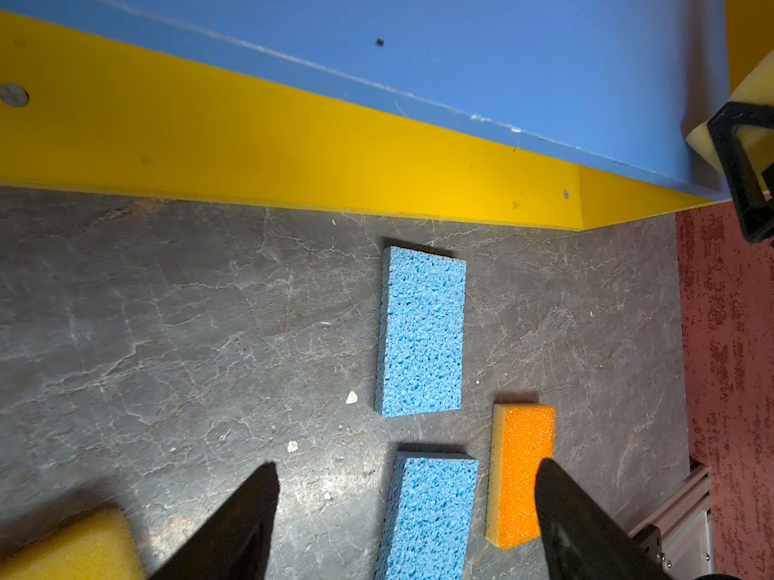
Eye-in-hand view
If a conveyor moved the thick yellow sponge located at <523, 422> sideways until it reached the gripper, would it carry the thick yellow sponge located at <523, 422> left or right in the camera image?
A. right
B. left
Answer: B.
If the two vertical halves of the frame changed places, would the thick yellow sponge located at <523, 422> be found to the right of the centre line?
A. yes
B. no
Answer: B.
